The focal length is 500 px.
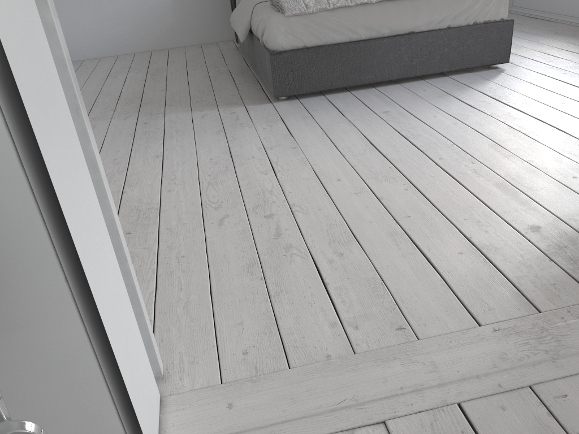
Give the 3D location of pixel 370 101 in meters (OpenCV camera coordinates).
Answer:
(0.50, -0.70, 3.10)

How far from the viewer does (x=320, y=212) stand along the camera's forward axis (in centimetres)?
194

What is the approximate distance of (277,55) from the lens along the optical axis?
10.2 feet

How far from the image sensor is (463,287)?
147 cm

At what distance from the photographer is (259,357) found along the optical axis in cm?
130

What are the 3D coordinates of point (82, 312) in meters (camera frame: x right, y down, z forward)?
(-0.34, 0.16, 0.83)

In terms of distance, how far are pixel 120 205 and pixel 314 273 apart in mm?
1026

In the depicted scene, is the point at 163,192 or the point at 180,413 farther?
the point at 163,192

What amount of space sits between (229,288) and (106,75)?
3.56 m

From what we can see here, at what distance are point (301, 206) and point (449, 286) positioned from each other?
71 cm

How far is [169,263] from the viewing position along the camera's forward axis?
1.73 metres

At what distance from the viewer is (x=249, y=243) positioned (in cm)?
179

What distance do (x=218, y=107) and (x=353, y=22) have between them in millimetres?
998

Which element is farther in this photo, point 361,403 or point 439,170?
point 439,170

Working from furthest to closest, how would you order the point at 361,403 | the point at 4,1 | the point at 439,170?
the point at 439,170 > the point at 361,403 > the point at 4,1

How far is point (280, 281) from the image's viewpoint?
158 cm

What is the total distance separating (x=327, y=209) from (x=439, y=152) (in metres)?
0.71

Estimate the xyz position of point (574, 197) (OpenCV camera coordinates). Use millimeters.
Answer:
(1057, -66, 1858)

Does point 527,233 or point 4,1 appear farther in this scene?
point 527,233

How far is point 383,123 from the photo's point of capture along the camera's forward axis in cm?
273

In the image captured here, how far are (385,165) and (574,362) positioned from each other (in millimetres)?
1242

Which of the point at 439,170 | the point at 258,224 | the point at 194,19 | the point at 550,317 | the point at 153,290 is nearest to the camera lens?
the point at 550,317

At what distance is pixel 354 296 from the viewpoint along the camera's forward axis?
148cm
